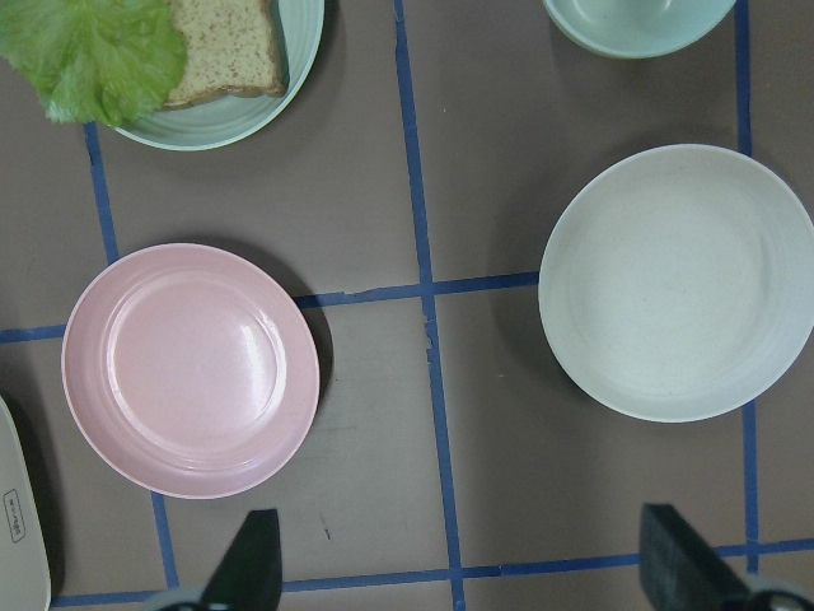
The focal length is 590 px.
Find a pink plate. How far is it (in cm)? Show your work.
Location: (191, 365)
Edges: (62, 371), (318, 371)
Size in pixels = 318 - 62 = 256 px
Actual size ≈ 20.1 cm
Depth = focal length * actual size / size in pixels = 590 * 20.1 / 256 = 46.3 cm
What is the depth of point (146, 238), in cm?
46.6
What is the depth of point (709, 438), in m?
0.468
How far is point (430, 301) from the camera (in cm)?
46.2
